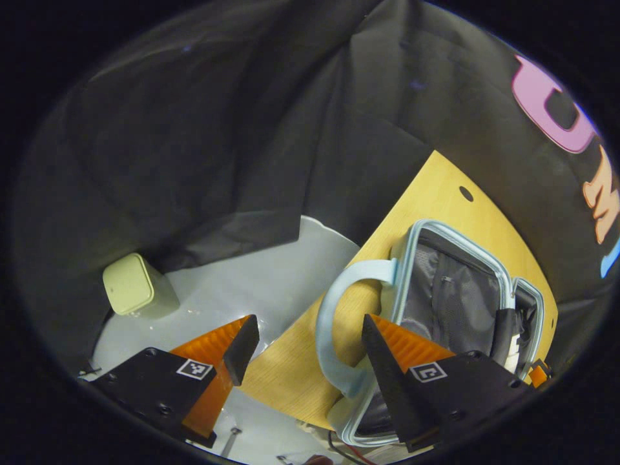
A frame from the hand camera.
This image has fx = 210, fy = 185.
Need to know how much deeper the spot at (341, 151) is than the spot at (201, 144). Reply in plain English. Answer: Estimated 12.7 in.
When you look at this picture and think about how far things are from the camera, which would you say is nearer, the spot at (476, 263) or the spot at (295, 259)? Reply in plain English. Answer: The spot at (476, 263) is nearer.
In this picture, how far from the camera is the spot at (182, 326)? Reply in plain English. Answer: 23.7 in.
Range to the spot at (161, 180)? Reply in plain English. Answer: 14.4 in.
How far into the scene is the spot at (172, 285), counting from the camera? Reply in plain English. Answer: It's about 26.7 in away.
